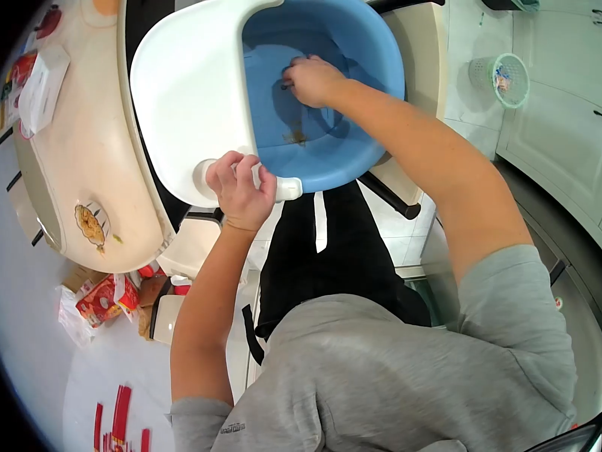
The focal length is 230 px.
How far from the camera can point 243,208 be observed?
34.4cm

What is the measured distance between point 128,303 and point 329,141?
1.438 m

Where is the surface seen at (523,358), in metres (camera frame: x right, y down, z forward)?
(0.154, 0.098, 0.084)

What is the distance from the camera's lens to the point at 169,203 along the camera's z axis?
0.456 meters

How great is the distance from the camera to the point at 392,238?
55.91 inches

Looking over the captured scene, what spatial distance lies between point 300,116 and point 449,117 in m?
0.914

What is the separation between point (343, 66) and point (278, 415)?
1.834ft

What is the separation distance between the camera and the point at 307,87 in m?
0.303

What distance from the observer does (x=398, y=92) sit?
0.920ft

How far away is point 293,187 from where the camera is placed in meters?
0.379

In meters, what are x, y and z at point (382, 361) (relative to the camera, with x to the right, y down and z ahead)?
(0.073, 0.128, 0.180)

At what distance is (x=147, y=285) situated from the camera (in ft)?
4.205

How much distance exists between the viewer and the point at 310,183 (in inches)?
15.22

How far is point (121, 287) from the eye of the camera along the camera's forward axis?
100.9cm

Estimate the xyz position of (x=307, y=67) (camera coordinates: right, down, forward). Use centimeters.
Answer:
(0.2, -25.1, 30.5)
